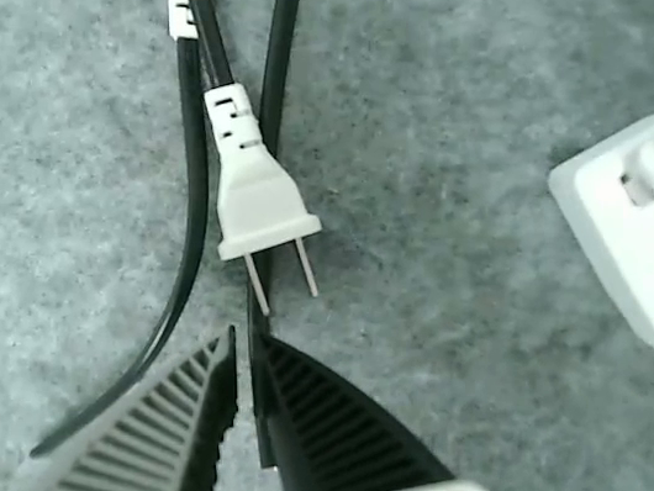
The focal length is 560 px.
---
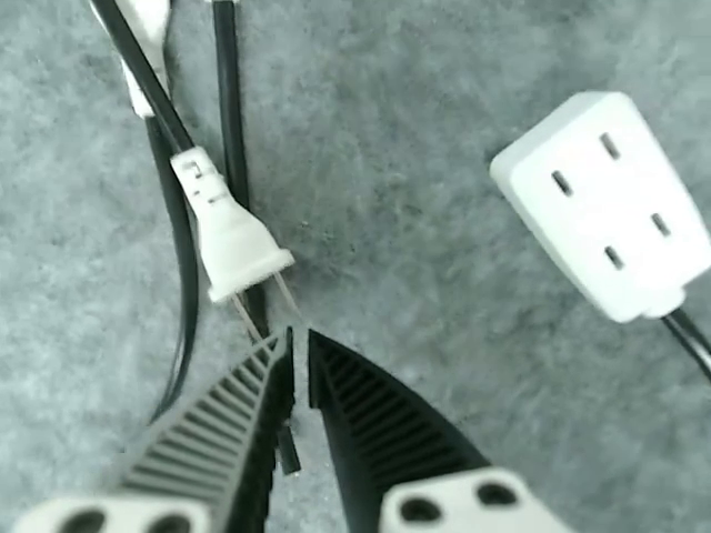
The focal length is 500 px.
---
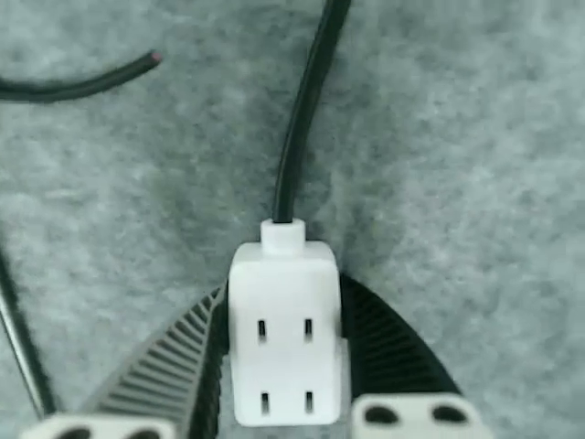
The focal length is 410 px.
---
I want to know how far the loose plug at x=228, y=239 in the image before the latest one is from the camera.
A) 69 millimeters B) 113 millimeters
B
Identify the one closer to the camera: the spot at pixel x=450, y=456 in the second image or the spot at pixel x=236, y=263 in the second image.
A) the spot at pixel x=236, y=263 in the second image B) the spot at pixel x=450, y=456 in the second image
B
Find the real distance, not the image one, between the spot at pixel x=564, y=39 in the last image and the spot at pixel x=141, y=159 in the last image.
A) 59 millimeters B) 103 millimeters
B
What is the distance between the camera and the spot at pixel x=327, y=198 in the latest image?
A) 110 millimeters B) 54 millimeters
A
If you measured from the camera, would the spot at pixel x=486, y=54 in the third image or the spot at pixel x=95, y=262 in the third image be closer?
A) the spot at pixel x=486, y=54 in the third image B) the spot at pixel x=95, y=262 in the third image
A
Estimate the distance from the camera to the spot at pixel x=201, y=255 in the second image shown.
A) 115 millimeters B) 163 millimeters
A
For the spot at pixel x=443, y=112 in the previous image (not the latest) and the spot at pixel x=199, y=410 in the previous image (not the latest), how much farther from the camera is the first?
25 millimeters
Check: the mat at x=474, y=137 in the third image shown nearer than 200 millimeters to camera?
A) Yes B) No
A
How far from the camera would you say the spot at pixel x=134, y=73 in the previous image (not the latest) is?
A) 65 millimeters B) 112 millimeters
B
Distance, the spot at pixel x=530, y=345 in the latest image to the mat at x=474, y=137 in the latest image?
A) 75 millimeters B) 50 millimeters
A
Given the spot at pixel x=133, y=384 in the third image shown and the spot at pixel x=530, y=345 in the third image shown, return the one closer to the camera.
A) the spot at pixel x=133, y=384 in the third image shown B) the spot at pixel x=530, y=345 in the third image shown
A
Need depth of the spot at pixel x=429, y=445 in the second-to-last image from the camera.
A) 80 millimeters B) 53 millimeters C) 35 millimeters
A
